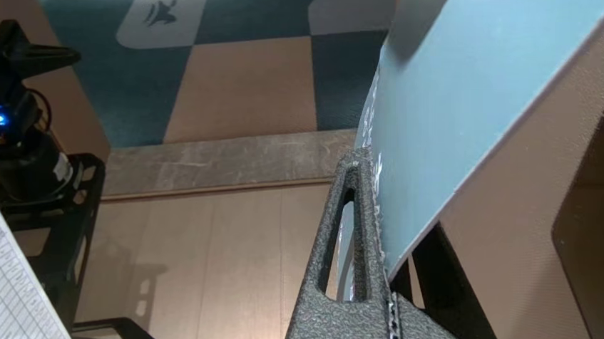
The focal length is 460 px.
Query: Distance from camera: which is greater, the point at (249, 47) or the point at (267, 315)?
Result: The point at (249, 47).
Query: The point at (137, 302) vs the point at (204, 108): is the first one farther from the camera? True or false?
Result: False.
Query: How far do you reckon the point at (256, 194) is from the point at (267, 315) (inches)? A rough figure will do.
Result: 16in.
Query: Give the depth of the point at (581, 191) relative to the camera. [inches] A rough figure will do.
Result: 7in.
Query: Work out how much farther the point at (256, 194) lies from the camera than the point at (221, 325) does. [inches] A rough figure will do.
Result: 12in.
Query: How far off is the point at (221, 325) from the point at (249, 47) (inches)? A rough figure will do.
Result: 54in.
